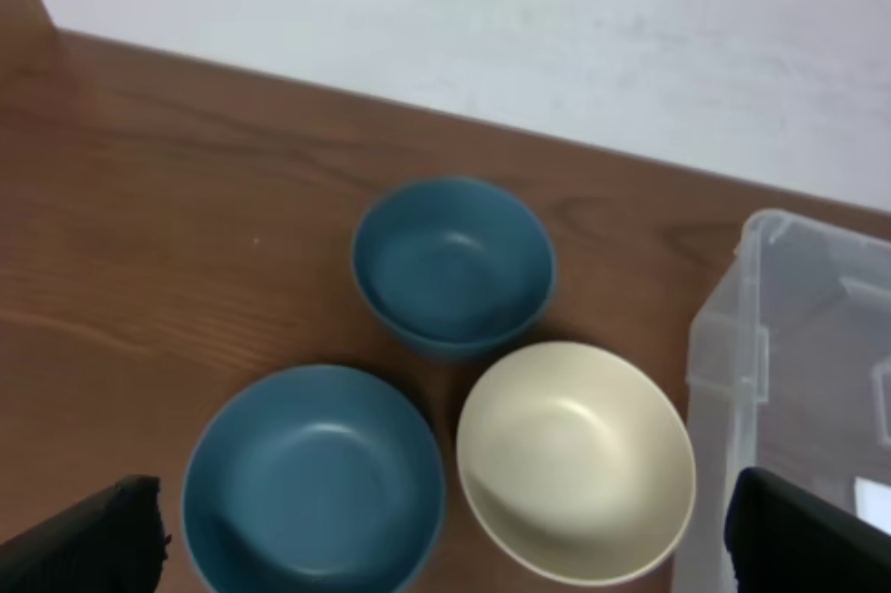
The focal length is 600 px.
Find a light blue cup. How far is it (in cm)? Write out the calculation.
Position in the image: (451, 243)
Edge pixels: (393, 193), (516, 335)
Apparent size = sqrt((516 - 393)**2 + (335 - 193)**2) = 188 px
True size ~ 16.3 cm
Distance from the camera = focal length * true size / apparent size = 600 * 16.3 / 188 = 52.0 cm
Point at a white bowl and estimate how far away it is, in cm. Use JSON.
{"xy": [577, 468], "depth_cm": 46.9}
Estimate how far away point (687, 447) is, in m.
0.416
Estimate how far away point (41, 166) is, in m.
0.579
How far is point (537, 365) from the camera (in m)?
0.462
